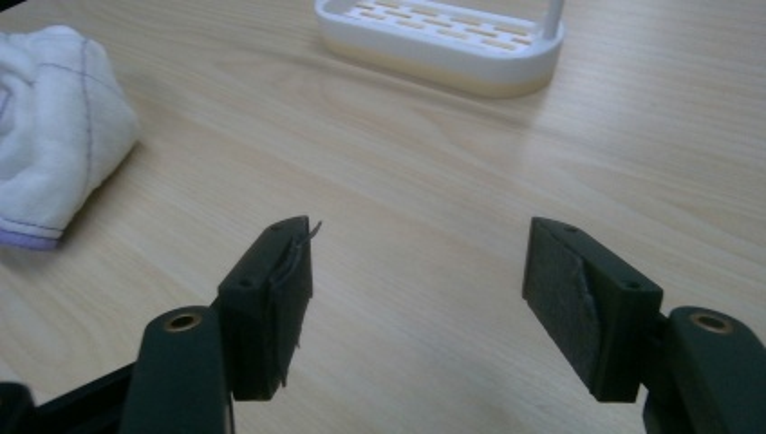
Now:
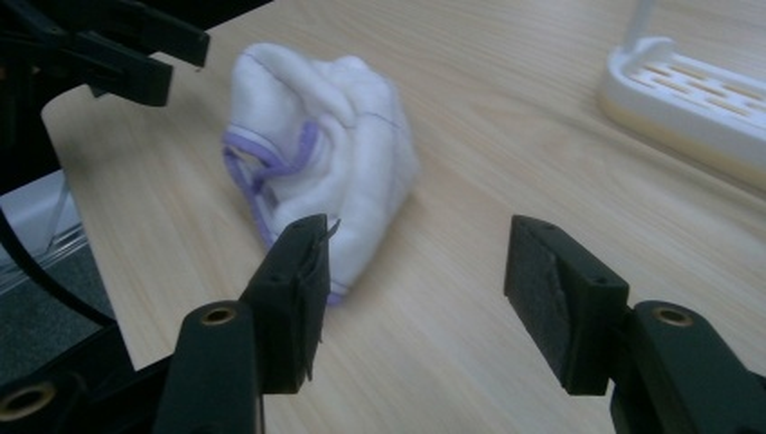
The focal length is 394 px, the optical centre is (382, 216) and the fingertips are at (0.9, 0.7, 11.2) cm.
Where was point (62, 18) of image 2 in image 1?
out of view
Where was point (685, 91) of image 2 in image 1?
[381, 18]
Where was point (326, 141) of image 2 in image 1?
[8, 99]
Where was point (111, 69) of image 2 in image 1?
out of view
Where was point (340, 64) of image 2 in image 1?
[42, 32]
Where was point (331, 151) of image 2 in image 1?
[13, 106]
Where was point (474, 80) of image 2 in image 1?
[219, 41]
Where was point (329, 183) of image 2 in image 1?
[14, 136]
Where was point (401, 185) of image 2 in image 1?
[107, 129]
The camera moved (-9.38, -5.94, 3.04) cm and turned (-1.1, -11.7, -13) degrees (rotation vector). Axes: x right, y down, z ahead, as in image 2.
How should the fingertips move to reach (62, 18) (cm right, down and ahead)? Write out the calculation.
In image 1: out of view, so can't triangulate
Depth by eye: about 22.0 cm
Right of the camera = (x - centre x) * depth / focal length = (62 - 382) * 22.0 / 394 = -17.9 cm
Down from the camera = (y - centre y) * depth / focal length = (18 - 216) * 22.0 / 394 = -11.1 cm
Offset = (right, down, depth) - fingertips = (-17.9, -11.1, 22.0) - (0.9, 0.7, 11.2) = (-18.8, -11.8, 10.8) cm
Would closing now pinch that exact spot? no
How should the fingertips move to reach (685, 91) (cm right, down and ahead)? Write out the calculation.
In image 1: (381, 18)
Lens distortion: small
With the camera's turn undone = (381, 18) rotated by (1.1, 11.7, 13) degrees = (510, 16)
Disparity in x = 510 - 685 = -175 px
Pixels from centre = 510 - 382 = 128 px
Depth = (focal length * move right - pixels from centre * move ahead) / disparity = (394 * (-9.38) - 128 * 3.04) / (-175) = (-3695.72 - 389.12) / (-175) = -4084.84 / (-175) = 23.3 cm
Right of the camera: about 18.1 cm
Down from the camera: about -7.5 cm
Offset = (right, down, depth) - fingertips = (18.1, -7.5, 23.3) - (0.9, 0.7, 11.2) = (17.2, -8.2, 12.1) cm
Would closing now pinch that exact spot? no
